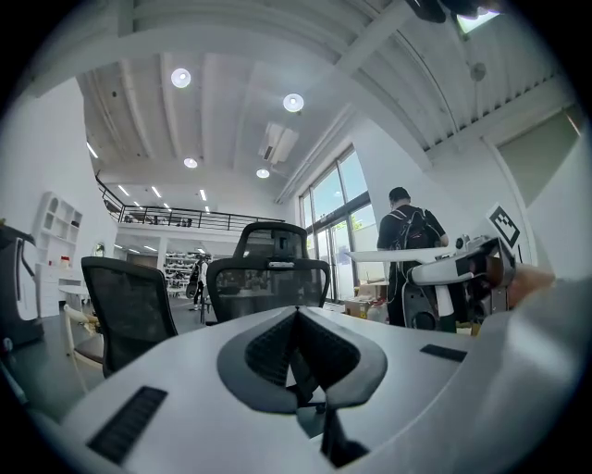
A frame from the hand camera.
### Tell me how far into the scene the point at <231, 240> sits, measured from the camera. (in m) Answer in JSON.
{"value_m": 5.10}

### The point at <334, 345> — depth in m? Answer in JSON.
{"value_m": 0.07}

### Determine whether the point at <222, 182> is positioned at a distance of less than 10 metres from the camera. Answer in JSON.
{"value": true}

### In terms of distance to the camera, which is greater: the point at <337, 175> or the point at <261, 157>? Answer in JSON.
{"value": "point at <261, 157>"}

